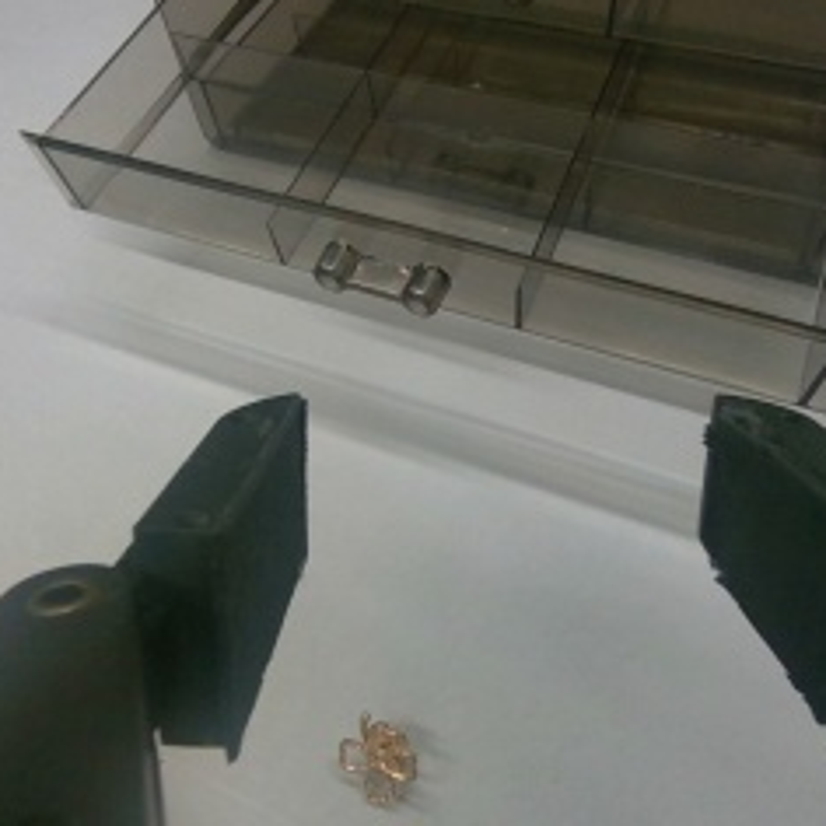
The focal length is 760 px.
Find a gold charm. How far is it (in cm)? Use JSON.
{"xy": [379, 757], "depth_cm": 17.3}
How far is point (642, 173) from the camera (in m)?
0.23
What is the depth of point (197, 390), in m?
0.24
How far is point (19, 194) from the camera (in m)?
0.29
